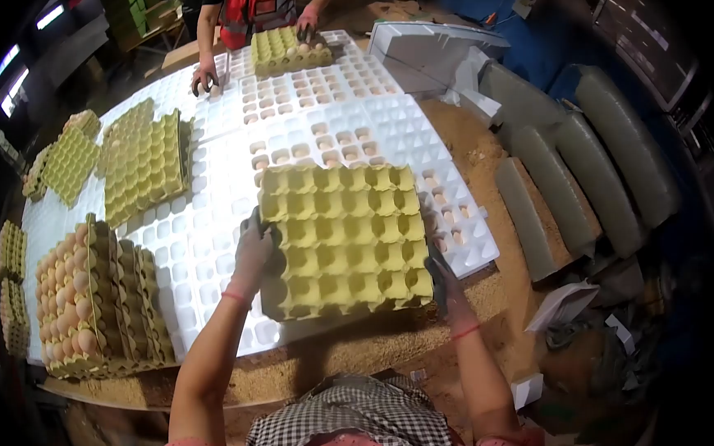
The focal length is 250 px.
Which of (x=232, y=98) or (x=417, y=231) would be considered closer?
(x=417, y=231)

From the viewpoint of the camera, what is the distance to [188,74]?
0.796 metres

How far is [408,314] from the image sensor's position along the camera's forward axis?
547 millimetres

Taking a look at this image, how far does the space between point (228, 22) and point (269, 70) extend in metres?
0.441

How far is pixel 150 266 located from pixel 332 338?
0.483 meters

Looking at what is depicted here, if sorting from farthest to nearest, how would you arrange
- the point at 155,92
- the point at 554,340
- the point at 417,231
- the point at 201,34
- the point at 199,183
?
the point at 554,340
the point at 155,92
the point at 201,34
the point at 199,183
the point at 417,231

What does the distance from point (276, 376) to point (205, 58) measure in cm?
103.9

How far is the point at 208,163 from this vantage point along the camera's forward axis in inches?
24.05

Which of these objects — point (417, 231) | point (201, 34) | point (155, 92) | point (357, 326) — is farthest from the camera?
point (155, 92)

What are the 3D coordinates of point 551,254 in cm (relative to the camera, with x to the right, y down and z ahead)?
(104.3, 16.4, 104.9)

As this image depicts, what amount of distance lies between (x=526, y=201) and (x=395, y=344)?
3.865ft

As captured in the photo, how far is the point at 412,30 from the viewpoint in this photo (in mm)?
1129

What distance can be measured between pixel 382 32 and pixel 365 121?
2.833 feet

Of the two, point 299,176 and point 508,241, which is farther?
point 508,241

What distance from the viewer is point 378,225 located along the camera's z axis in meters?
0.467

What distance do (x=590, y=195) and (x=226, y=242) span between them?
147.3 cm

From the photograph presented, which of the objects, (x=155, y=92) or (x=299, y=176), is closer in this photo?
(x=299, y=176)

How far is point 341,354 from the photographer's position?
505mm

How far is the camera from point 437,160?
2.184ft

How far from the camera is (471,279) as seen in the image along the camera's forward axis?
0.619 metres

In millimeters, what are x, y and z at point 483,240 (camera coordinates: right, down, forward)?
(326, 45, 591)

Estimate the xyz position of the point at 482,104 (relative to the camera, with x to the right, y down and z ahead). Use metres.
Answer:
(0.850, -0.798, 1.406)

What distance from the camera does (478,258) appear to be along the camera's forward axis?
1.913ft
